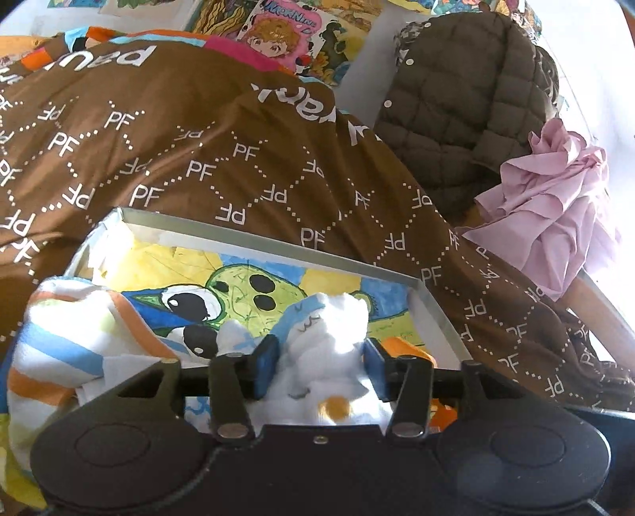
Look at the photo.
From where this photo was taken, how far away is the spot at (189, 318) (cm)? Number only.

21.3

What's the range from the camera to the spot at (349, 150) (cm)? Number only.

44.1

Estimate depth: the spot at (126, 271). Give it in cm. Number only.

21.4

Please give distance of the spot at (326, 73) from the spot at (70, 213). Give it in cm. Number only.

87.1

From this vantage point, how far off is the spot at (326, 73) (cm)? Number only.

79.4

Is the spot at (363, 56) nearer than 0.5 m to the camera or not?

No

